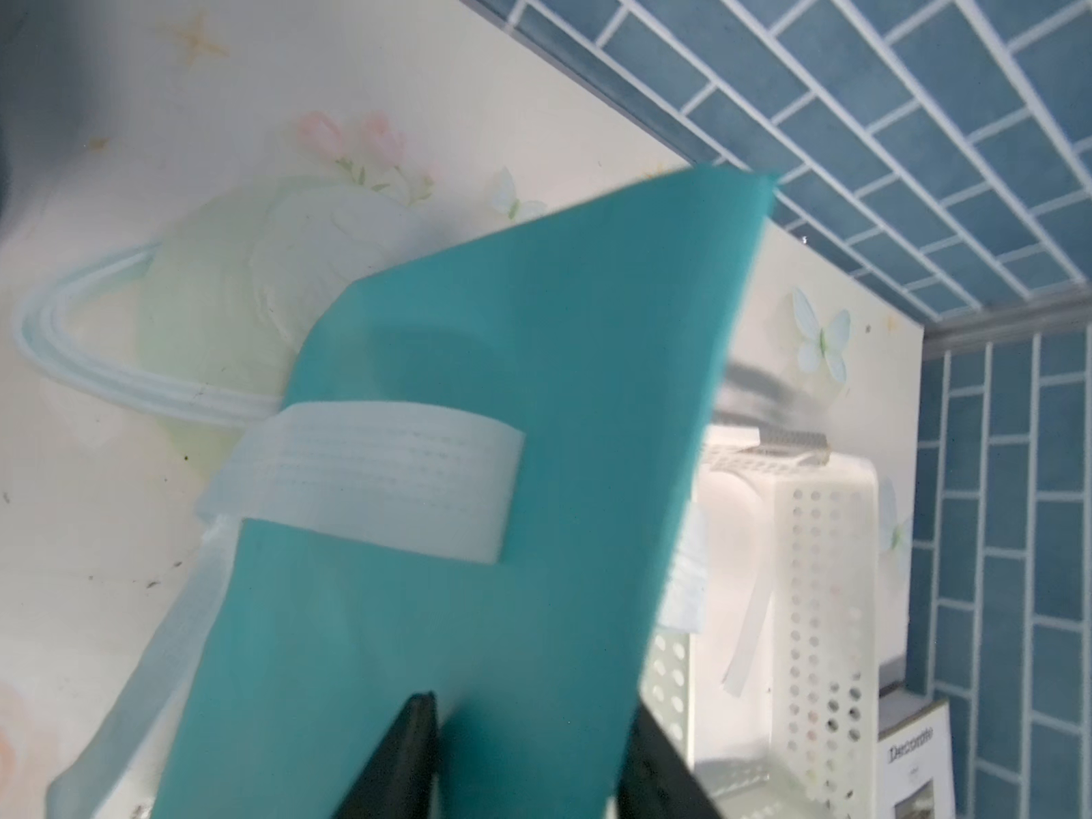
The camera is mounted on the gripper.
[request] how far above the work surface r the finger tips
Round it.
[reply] The tips are 8 inches up.
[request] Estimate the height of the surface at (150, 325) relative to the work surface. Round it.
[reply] It's 0 inches up.
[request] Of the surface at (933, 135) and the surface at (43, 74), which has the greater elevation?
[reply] It's the surface at (933, 135).
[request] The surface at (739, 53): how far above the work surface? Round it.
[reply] Its height is 3 inches.
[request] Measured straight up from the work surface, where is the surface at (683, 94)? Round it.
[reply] Its height is 1 inch.
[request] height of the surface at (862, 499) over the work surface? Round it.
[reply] It's 3 inches up.
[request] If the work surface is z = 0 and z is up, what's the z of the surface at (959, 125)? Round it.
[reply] It's 5 inches up.
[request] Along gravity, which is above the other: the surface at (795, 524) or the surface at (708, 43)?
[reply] It's the surface at (708, 43).
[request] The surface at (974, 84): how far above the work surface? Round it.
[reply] Its height is 6 inches.
